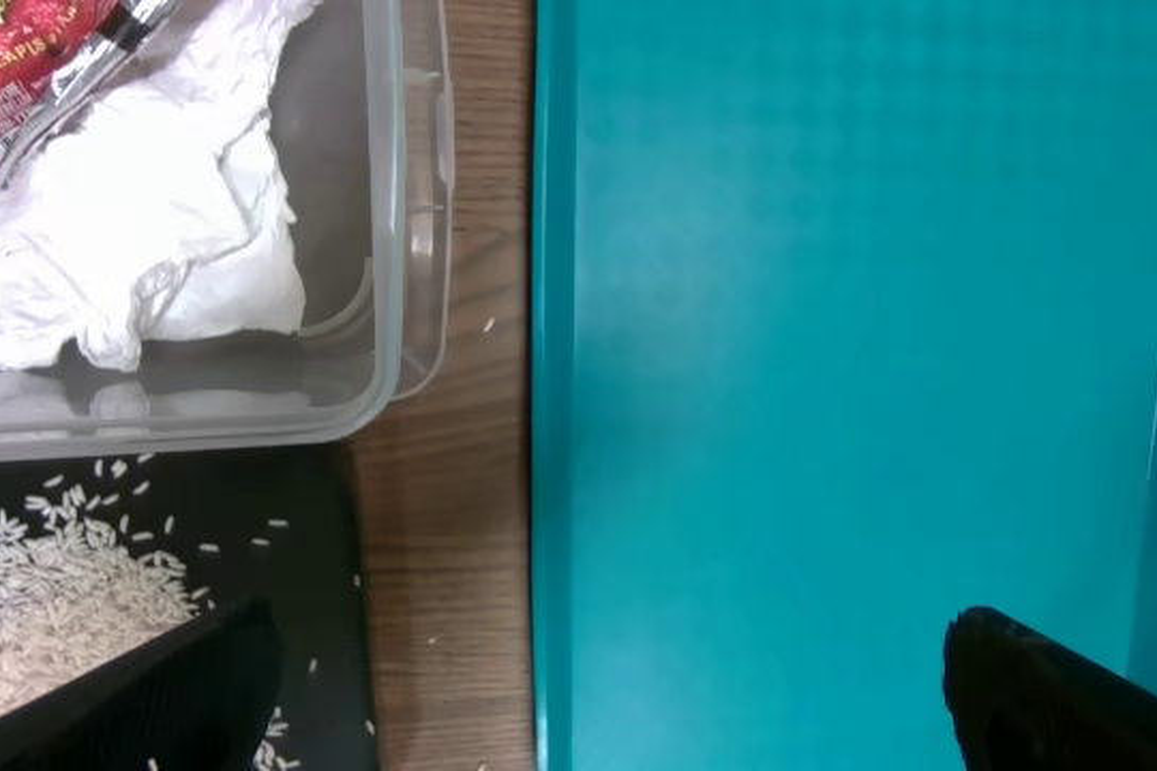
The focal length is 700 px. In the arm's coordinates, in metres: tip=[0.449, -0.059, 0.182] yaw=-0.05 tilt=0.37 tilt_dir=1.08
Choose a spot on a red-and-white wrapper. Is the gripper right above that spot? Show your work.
Red-and-white wrapper: at (26, 54)
Going straight down, the gripper lands at: (537, 417)
Offset right in the image ~ -0.153 m
Offset up in the image ~ 0.117 m
Image right, in the arm's axes = (cos(yaw), sin(yaw)) = (cos(-0.05), sin(-0.05)) = (0.999, -0.050)
Image up, in the arm's axes = (-sin(yaw), cos(yaw)) = (0.050, 0.999)
Move = offset right * image right + offset up * image up = -0.153 * (0.999, -0.050) + 0.117 * (0.050, 0.999) = (-0.147, 0.125) m
Goal = tip + move = (0.449, -0.059) + (-0.147, 0.125) = (0.302, 0.066) m
Length of the move = sqrt((-0.147)**2 + 0.125**2) = 0.193 m
Lined up (within 0.02 m)? 0.193 >= 0.02, so no
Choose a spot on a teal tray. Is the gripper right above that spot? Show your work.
Teal tray: at (894, 200)
Going straight down, the gripper lands at: (537, 417)
Offset right in the image ~ 0.147 m
Offset up in the image ~ 0.087 m
Image right, in the arm's axes = (cos(yaw), sin(yaw)) = (cos(-0.05), sin(-0.05)) = (0.999, -0.050)
Image up, in the arm's axes = (-sin(yaw), cos(yaw)) = (0.050, 0.999)
Move = offset right * image right + offset up * image up = 0.147 * (0.999, -0.050) + 0.087 * (0.050, 0.999) = (0.151, 0.080) m
Goal = tip + move = (0.449, -0.059) + (0.151, 0.080) = (0.600, 0.021) m
Length of the move = sqrt(0.151**2 + 0.080**2) = 0.171 m
Lined up (within 0.02 m)? 0.171 >= 0.02, so no
